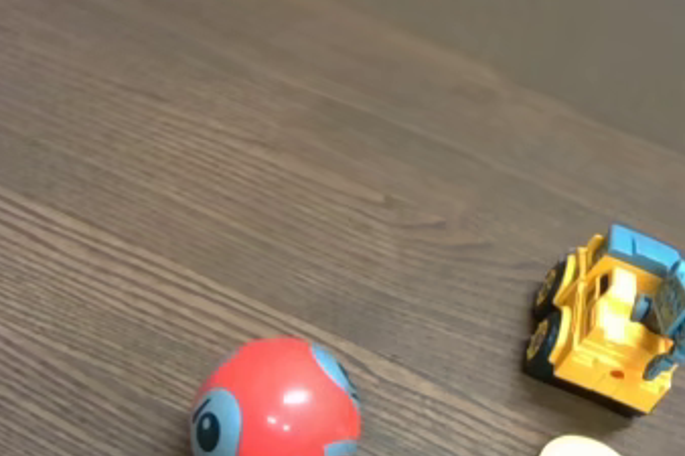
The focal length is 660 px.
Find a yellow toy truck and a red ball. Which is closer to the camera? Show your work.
Yellow toy truck: pixel (627, 317), depth ≈ 29.5 cm
Red ball: pixel (276, 410), depth ≈ 20.7 cm
Depths: 20.7 < 29.5
Answer: red ball
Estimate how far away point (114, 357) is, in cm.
26.7
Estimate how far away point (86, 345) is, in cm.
26.6
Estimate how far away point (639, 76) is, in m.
0.547
